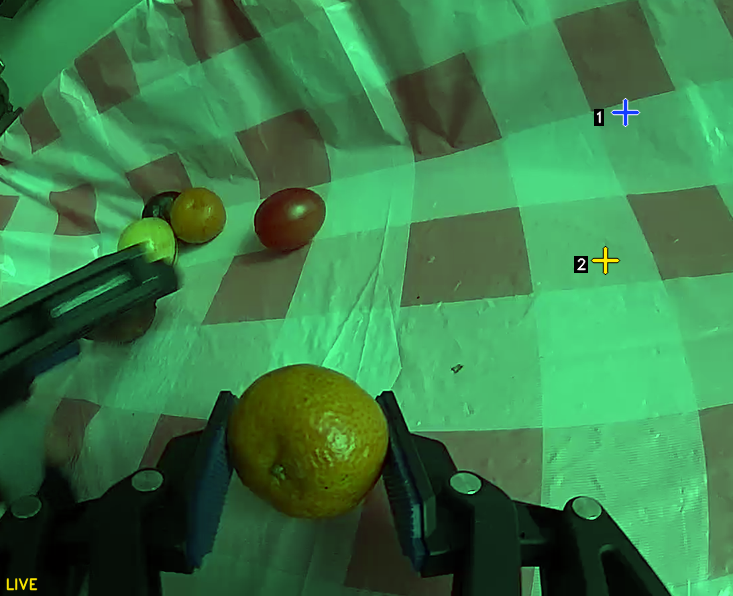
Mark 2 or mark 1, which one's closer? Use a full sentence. Of mark 1 and mark 2, the camera is closer to mark 2.
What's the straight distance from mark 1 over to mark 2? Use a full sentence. The direct distance between mark 1 and mark 2 works out to 9.7 cm.
